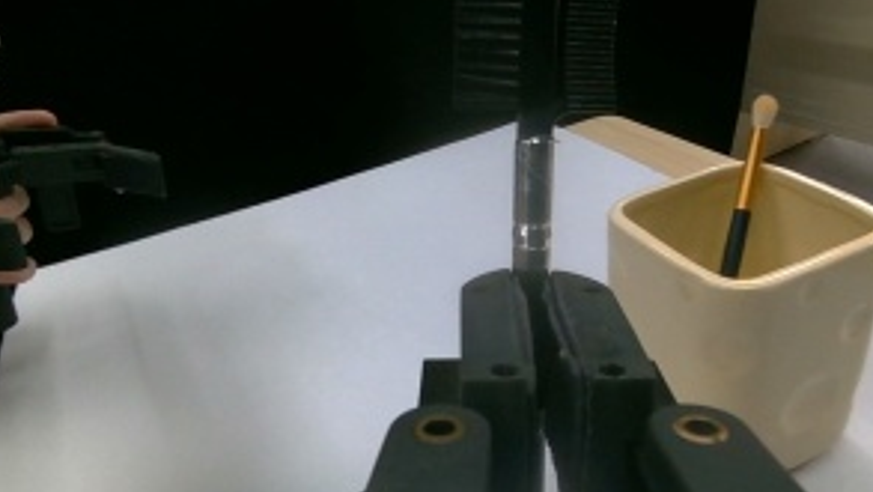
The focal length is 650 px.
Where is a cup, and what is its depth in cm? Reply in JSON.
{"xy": [755, 338], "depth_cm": 21.9}
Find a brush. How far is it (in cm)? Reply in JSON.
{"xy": [764, 105], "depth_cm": 26.7}
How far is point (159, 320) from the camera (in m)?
0.445
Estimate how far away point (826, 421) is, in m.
0.260
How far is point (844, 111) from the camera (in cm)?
148.8
